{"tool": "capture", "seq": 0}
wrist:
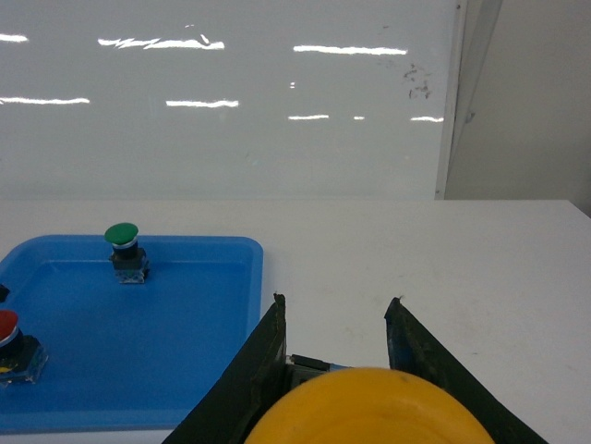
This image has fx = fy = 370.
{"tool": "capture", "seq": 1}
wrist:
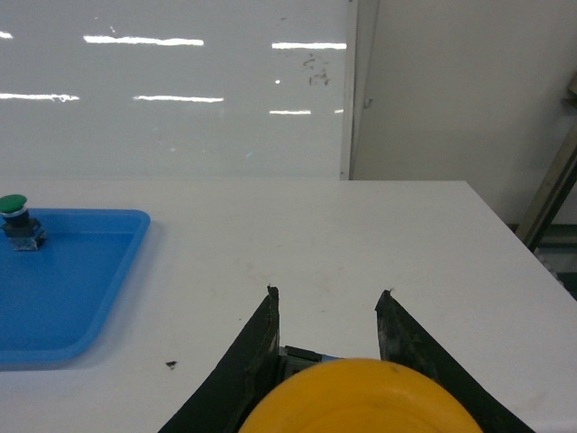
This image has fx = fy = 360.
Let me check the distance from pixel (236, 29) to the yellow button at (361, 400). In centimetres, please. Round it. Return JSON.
{"value_cm": 69}
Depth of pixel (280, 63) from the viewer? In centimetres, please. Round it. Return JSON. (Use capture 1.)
{"value_cm": 66}
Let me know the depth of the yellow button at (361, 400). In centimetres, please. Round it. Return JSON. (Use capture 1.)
{"value_cm": 7}
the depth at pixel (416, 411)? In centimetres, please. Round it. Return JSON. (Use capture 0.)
{"value_cm": 7}
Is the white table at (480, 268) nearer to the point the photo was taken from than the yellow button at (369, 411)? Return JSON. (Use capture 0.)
{"value": false}
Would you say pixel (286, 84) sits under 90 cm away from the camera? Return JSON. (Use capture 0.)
{"value": true}
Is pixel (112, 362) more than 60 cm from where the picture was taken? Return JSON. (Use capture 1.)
{"value": false}
